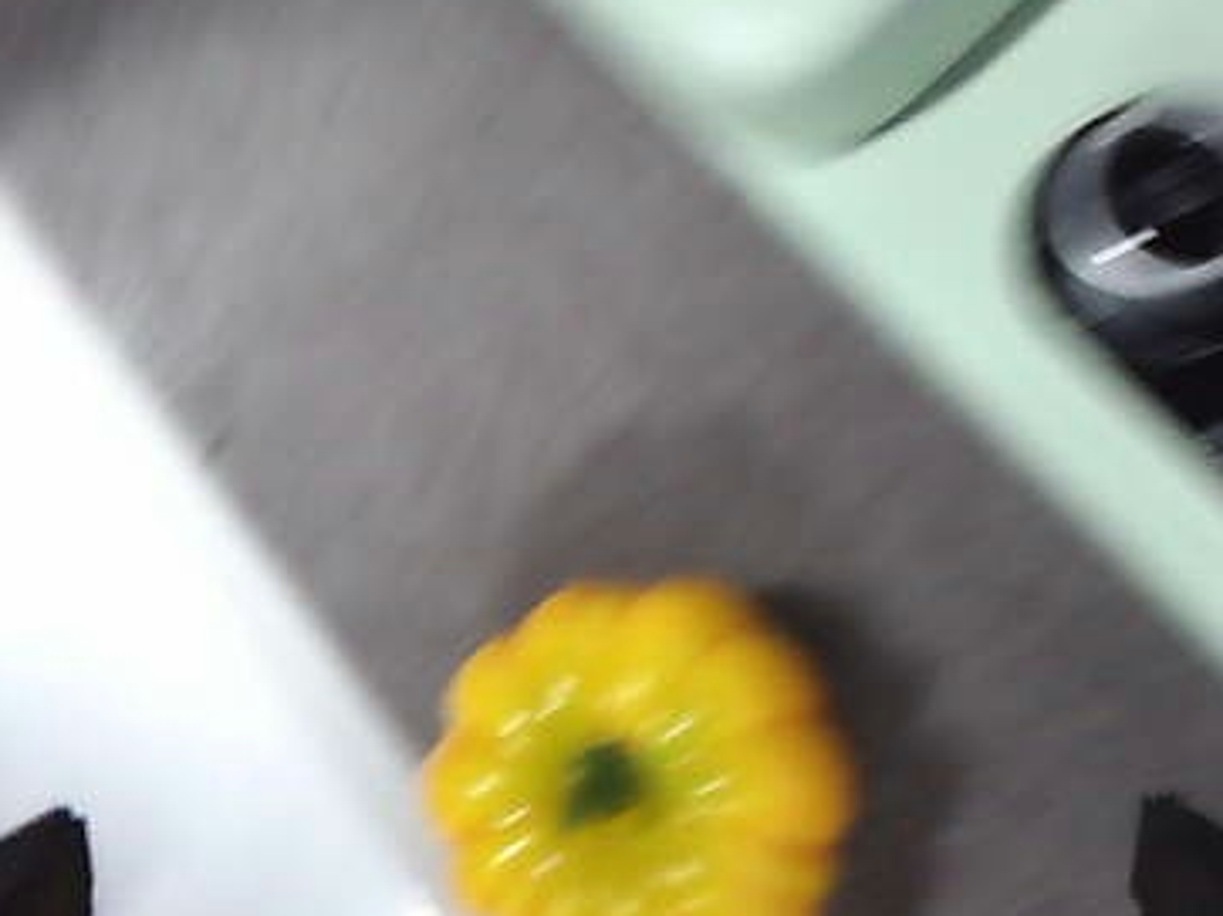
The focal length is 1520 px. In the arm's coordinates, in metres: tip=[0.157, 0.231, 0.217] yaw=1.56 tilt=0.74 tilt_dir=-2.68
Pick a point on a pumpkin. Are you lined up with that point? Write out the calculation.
Pumpkin: pixel (643, 789)
Going straight down, the gripper lands at: (984, 894)
Error right in the picture ~ -0.053 m
Error up in the picture ~ 0.017 m
Picture right, in the arm's axes = (cos(yaw), sin(yaw)) = (cos(1.56), sin(1.56)) = (0.011, 1.000)
Picture up, in the arm's axes = (-sin(yaw), cos(yaw)) = (-1.000, 0.011)
Move = error right * picture right + error up * picture up = -0.053 * (0.011, 1.000) + 0.017 * (-1.000, 0.011) = (-0.018, -0.053) m
Goal = tip + move = (0.157, 0.231) + (-0.018, -0.053) = (0.139, 0.178) m
Distance to move = sqrt((-0.018)**2 + (-0.053)**2) = 0.056 m
Lined up (within 0.02 m)? 0.056 >= 0.02, so no
